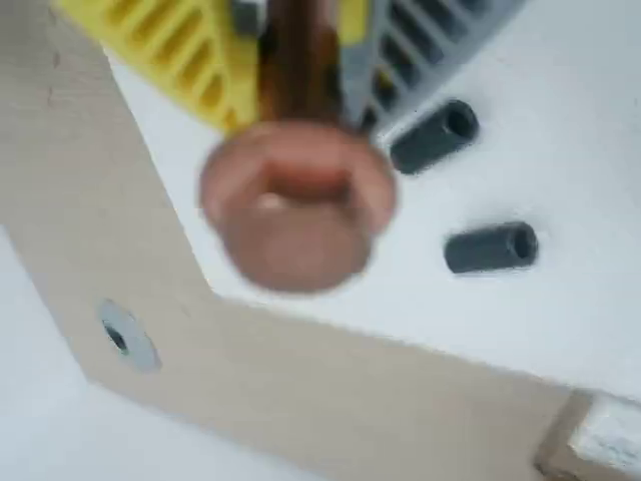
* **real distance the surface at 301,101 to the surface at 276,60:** 0.9 cm.
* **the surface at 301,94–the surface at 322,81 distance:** 0.5 cm.
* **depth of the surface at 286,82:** 7.3 cm.
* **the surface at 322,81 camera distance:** 7.5 cm.
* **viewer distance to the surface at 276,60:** 7.5 cm.
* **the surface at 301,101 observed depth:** 7.2 cm.
